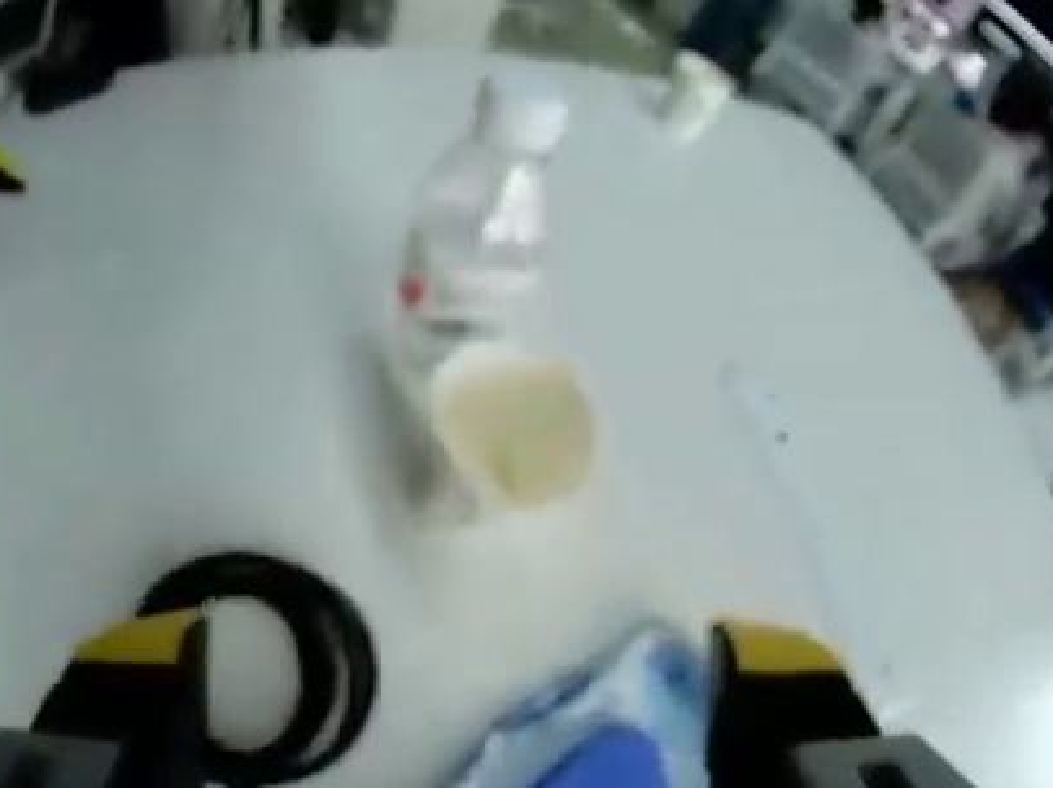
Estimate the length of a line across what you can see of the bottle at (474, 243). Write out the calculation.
True size ≈ 5.2 cm
Edges: (412, 233), (540, 255)
Size in the image = √((540 - 412)² + (255 - 233)²) = 130 px
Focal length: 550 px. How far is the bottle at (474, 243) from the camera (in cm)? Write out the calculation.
Depth = focal length · true size / size in the image = 550 · 5.2 / 130 = 22.0 cm
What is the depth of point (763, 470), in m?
0.326
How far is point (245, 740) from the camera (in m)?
0.191
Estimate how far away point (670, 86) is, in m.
0.529
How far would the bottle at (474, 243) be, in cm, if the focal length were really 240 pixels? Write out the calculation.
Depth = focal length · true size / size in the image = 240 · 5.2 / 130 = 9.6 cm
